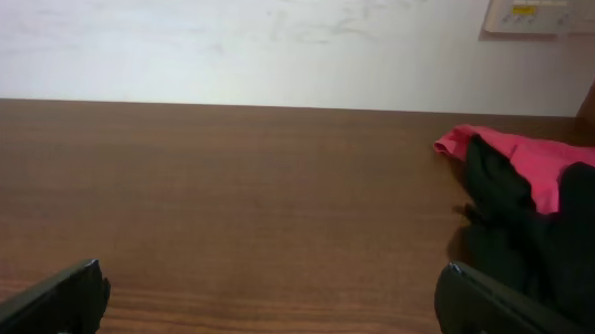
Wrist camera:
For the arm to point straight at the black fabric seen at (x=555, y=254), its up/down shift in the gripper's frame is 5.3 inches down.
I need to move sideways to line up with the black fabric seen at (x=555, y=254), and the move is 9.3 inches to the right.
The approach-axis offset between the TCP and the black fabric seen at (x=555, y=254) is 6.4 inches.
